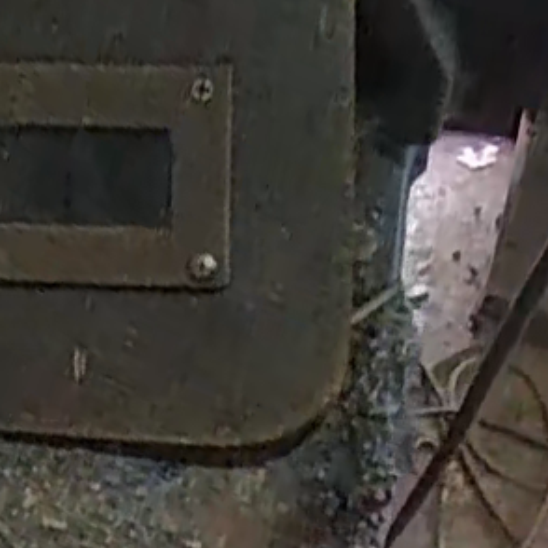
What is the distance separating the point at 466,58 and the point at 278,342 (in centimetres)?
13.9

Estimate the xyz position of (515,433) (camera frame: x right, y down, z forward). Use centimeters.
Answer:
(31.1, 20.7, 139.2)

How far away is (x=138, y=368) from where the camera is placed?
1.338ft

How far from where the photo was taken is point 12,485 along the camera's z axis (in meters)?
0.425

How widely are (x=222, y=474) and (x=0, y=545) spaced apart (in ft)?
0.302

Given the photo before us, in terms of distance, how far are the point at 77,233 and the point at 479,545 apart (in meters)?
1.011

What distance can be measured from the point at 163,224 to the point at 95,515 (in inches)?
4.73

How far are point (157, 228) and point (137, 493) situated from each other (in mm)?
109

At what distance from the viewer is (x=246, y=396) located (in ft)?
1.326

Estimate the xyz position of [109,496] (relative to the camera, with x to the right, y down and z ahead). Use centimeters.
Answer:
(-6.6, 8.9, 42.4)

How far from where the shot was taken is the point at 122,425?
413 mm

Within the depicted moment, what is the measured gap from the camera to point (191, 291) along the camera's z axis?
397 millimetres

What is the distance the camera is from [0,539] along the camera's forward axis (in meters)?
0.414

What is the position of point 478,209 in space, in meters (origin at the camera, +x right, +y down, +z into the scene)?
(0.287, -0.090, 1.541)

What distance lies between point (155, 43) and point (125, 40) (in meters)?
0.011

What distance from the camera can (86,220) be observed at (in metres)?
0.404

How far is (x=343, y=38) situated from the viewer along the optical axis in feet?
1.262

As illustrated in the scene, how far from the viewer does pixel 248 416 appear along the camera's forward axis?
0.405m
